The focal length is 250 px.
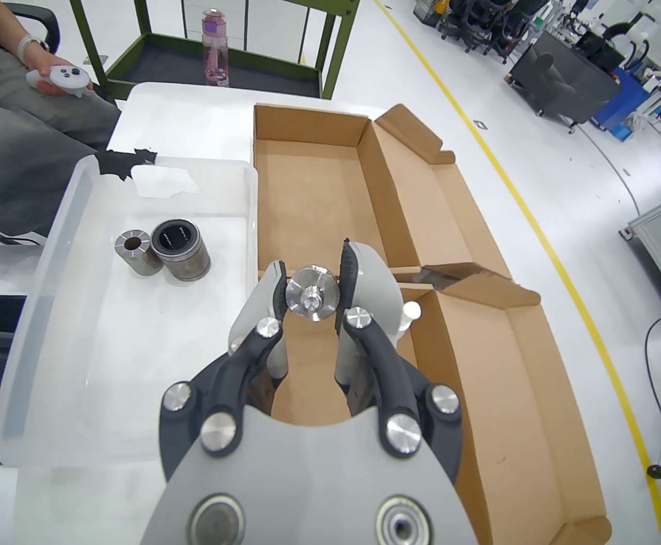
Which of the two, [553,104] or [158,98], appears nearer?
[158,98]

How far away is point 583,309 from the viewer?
1.364 metres

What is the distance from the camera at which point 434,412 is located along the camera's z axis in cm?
6.7

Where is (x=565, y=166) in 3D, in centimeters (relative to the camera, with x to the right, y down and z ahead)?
(241.9, -97.0, 223.7)

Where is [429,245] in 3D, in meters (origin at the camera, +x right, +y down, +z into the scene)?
(0.163, -0.028, 0.367)

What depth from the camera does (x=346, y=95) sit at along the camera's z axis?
182.5 centimetres

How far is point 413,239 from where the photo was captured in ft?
1.134

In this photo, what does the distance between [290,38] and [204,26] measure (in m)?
1.263

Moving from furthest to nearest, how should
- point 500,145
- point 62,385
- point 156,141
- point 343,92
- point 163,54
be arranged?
1. point 500,145
2. point 343,92
3. point 163,54
4. point 156,141
5. point 62,385

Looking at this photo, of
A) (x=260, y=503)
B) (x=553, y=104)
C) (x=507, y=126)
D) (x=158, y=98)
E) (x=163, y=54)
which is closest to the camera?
(x=260, y=503)

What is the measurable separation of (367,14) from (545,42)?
2.111 m

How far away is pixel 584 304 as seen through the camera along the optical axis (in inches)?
54.56

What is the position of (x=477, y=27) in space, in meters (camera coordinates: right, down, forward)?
(2.145, -3.228, 3.025)

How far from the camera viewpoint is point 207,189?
0.332 m

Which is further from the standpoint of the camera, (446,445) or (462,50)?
(462,50)

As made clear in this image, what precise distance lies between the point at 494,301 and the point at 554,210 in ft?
6.988

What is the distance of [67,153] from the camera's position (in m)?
0.458

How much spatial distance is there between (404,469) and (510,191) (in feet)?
7.318

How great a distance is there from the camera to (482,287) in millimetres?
323

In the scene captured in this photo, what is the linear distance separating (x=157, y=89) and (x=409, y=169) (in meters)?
0.535

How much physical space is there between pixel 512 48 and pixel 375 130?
5063 millimetres

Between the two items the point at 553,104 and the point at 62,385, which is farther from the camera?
the point at 553,104

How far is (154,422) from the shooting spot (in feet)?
0.842
